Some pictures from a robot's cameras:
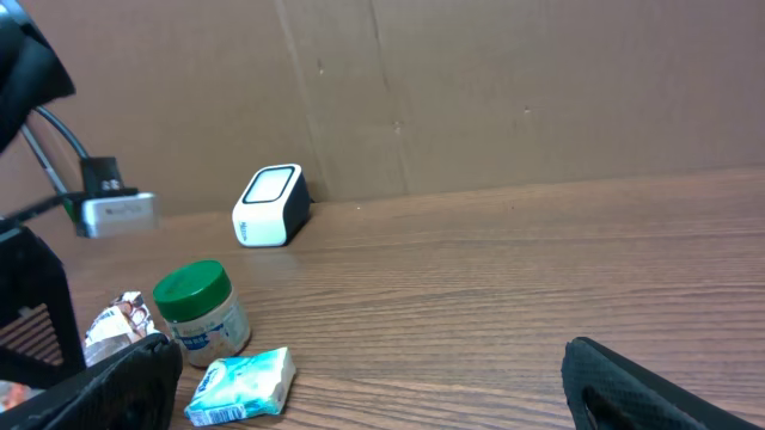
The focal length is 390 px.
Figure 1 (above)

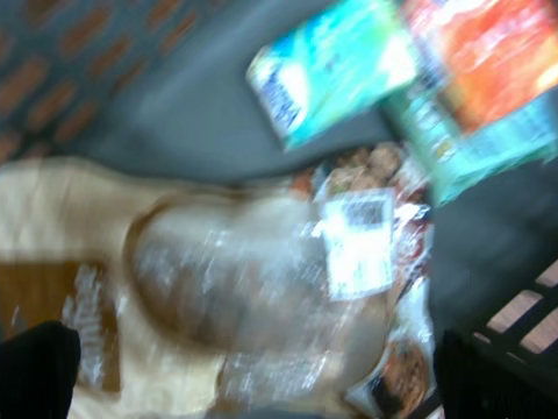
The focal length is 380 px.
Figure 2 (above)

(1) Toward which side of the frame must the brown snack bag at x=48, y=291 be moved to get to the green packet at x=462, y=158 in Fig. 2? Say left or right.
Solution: right
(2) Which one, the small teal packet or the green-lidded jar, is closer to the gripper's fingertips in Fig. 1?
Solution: small teal packet
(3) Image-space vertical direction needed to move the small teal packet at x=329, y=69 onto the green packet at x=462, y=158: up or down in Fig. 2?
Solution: down
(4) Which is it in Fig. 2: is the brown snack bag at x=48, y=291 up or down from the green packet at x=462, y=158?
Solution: down
